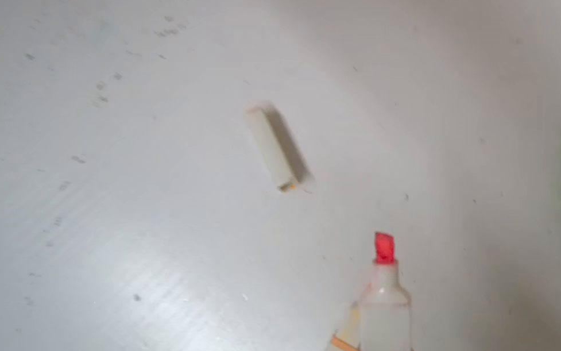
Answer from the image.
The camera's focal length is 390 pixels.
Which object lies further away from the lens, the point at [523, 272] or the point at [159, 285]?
The point at [159, 285].
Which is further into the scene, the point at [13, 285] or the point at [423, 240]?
The point at [13, 285].
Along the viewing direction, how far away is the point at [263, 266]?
0.19 m.
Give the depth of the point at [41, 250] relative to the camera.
0.22 m.
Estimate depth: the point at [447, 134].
0.18 m.
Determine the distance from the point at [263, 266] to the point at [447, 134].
0.11 m.
